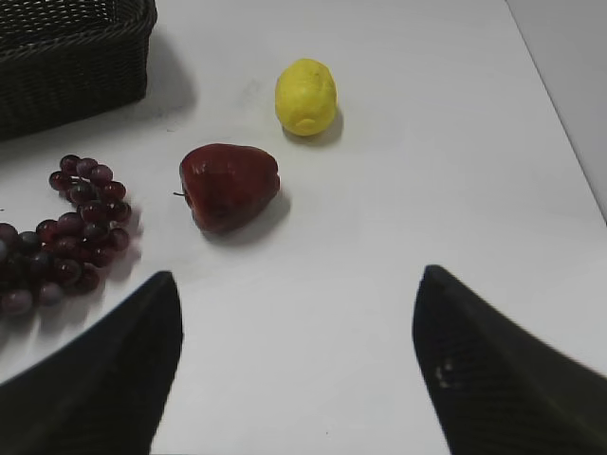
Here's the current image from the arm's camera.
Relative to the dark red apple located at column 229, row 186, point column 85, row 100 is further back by 9.3cm.
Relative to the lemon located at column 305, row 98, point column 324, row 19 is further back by 16.4cm.
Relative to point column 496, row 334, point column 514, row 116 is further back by 40.4cm.
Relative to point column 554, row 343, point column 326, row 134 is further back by 12.5cm.
